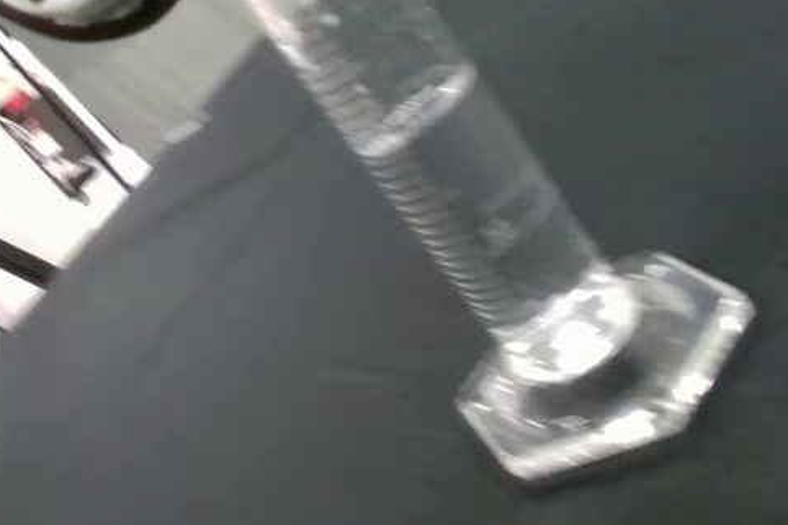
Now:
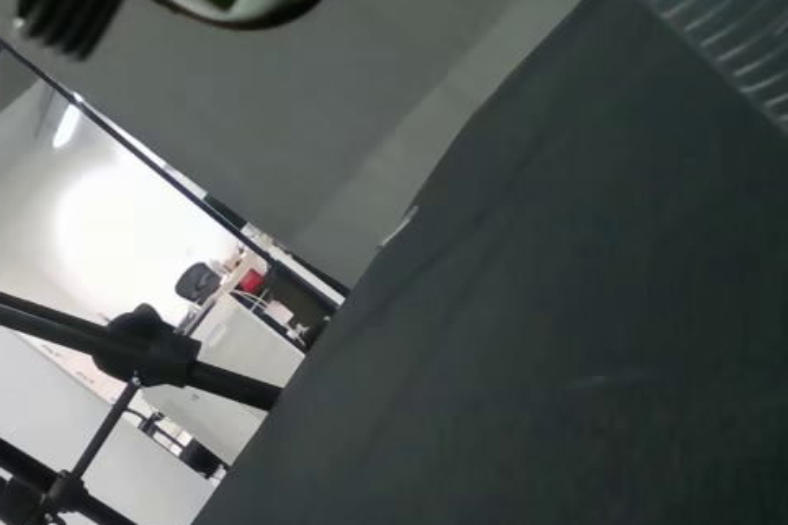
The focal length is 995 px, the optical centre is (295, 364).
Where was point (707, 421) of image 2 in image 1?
[394, 430]
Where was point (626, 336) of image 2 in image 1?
[357, 337]
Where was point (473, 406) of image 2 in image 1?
[236, 357]
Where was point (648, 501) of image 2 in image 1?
[347, 480]
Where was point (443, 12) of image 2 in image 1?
out of view
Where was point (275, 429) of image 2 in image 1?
[49, 312]
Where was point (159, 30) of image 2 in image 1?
out of view
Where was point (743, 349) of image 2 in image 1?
[427, 379]
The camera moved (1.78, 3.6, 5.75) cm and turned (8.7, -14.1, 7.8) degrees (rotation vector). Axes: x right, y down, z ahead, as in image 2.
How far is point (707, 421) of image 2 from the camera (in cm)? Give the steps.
Same point in image 1: (394, 430)
Lens distortion: small
With the camera's turn undone = (394, 430) rotated by (-8.7, 14.1, -7.8) degrees = (678, 560)
Parallax in y = 560 − 421 = 139 px
Pixels from centre = 560 − 364 = 196 px
Depth = (focal length × move down − pixels from centre × move ahead) ÷ parallax = (995 × 3.6 − 196 × 5.75) ÷ 139 = (3582 − 1127) ÷ 139 = 2455 ÷ 139 = 17.7 cm
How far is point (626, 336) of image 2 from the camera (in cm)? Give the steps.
Same point in image 1: (357, 337)
Lens distortion: small
With the camera's turn undone = (357, 337) rotated by (-8.7, 14.1, -7.8) degrees = (619, 465)
Parallax in y = 465 − 336 = 129 px
Pixels from centre = 465 − 364 = 101 px
Depth = (focal length × move down − pixels from centre × move ahead) ÷ parallax = (995 × 3.6 − 101 × 5.75) ÷ 129 = (3582 − 580.75) ÷ 129 = 3001.25 ÷ 129 = 23.3 cm
